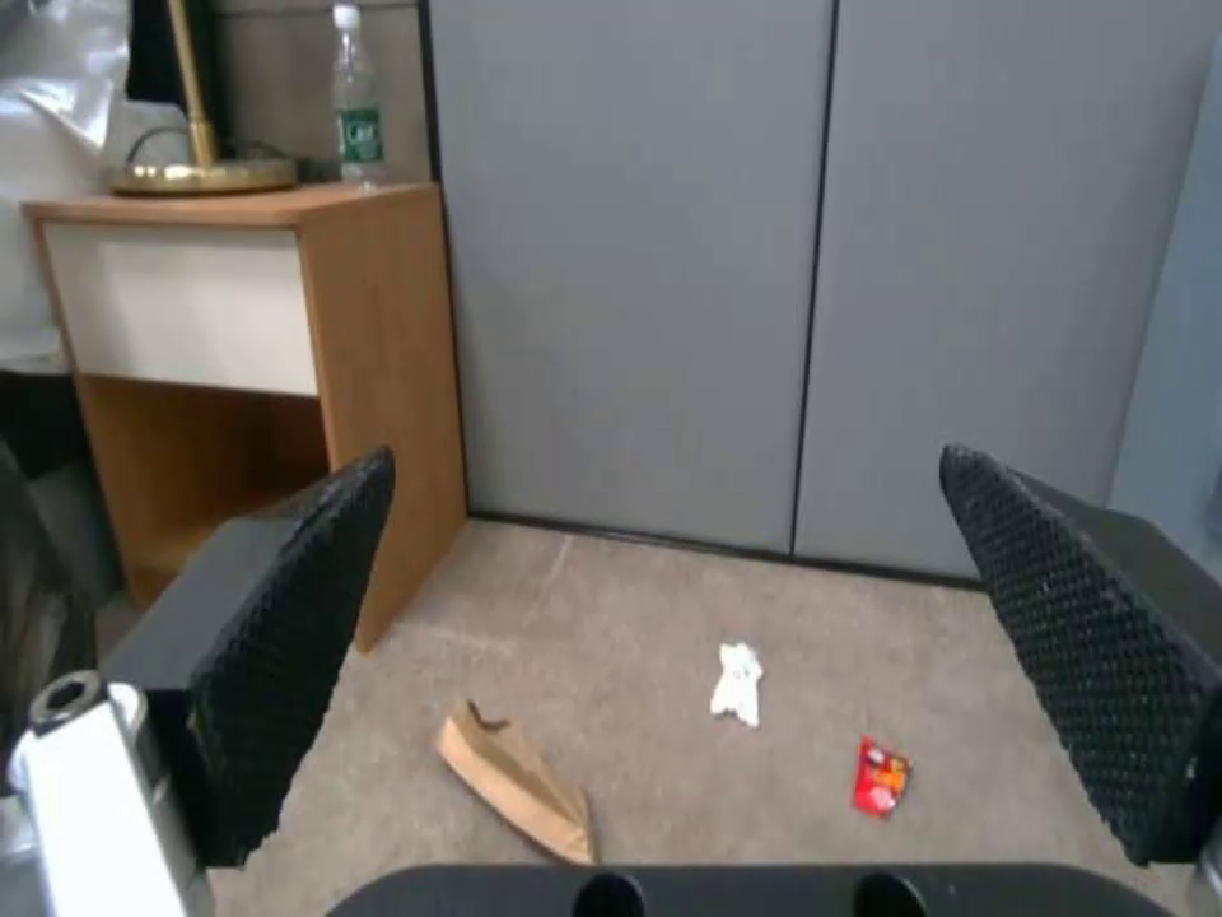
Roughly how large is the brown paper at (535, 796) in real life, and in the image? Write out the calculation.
Real size ≈ 20.5 cm
Opposite edges: (445, 716), (596, 849)
Apparent size = sqrt((596 - 445)^2 + (849 - 716)^2) = 201 px
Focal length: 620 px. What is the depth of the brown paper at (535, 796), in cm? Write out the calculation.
Distance from the camera = focal length * real size / apparent size = 620 * 20.5 / 201 = 63.2 cm
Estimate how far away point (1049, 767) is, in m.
0.67
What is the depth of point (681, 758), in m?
0.68
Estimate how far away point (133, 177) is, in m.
0.74
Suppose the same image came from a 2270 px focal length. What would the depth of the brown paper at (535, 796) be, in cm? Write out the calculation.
Distance from the camera = focal length * real size / apparent size = 2270 * 20.5 / 201 = 231.5 cm
